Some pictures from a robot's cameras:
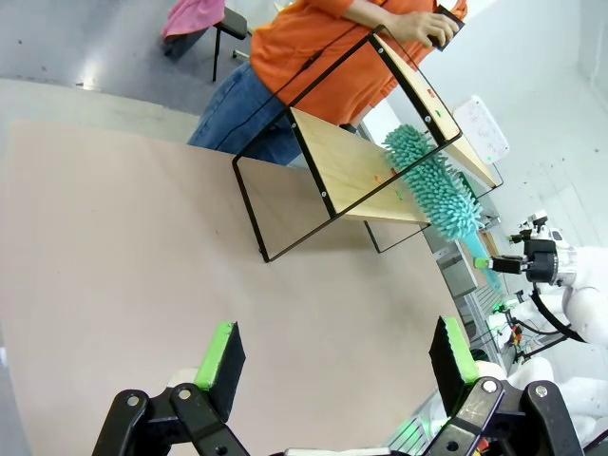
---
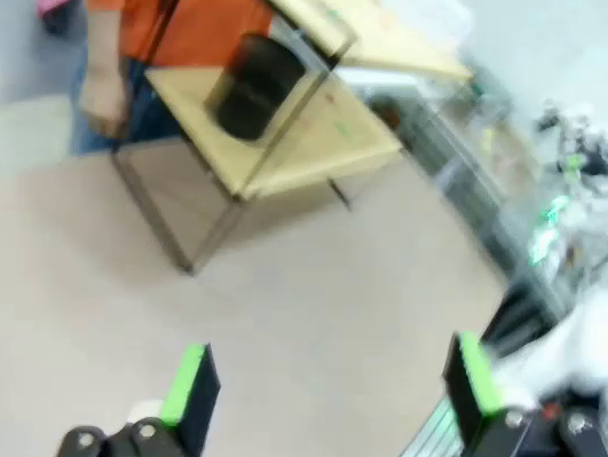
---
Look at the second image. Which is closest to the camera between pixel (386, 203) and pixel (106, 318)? pixel (106, 318)
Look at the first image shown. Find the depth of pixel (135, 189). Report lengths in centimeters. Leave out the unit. 46
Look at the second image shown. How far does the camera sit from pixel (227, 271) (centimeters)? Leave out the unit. 60
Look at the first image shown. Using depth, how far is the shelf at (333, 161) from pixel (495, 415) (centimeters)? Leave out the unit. 53
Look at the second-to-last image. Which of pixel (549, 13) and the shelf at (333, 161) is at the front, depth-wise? shelf at (333, 161)
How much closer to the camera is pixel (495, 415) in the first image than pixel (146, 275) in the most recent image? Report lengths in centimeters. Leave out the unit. 42
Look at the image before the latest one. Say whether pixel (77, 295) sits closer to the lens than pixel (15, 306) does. no
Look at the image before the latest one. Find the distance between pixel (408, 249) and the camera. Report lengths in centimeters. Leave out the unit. 114
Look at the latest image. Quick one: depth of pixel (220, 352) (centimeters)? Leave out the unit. 50
